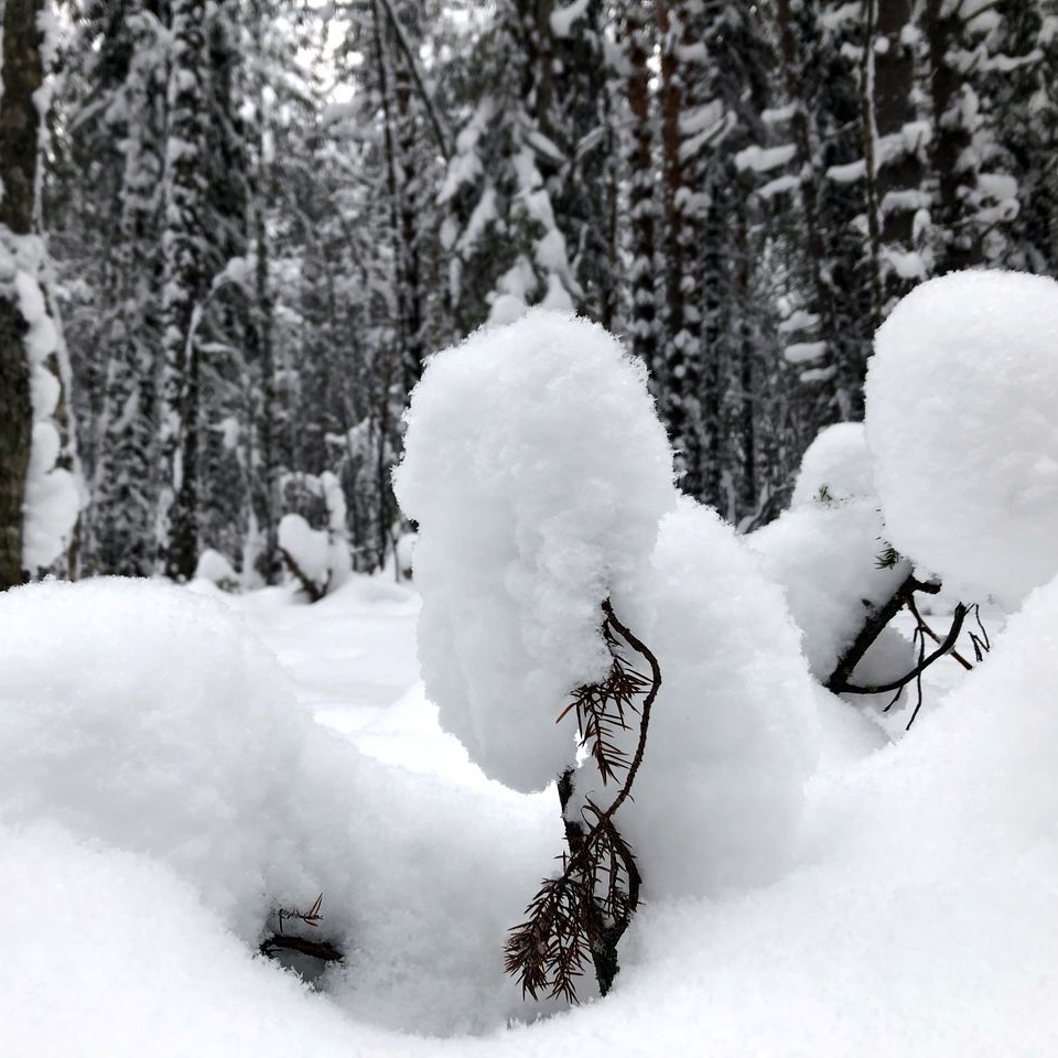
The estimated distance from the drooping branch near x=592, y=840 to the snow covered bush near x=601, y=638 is 13.2 cm.
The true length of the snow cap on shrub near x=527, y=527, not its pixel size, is 31.7 cm.
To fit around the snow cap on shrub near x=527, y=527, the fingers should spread 17.0 cm.
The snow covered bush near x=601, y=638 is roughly 24.1 cm across.
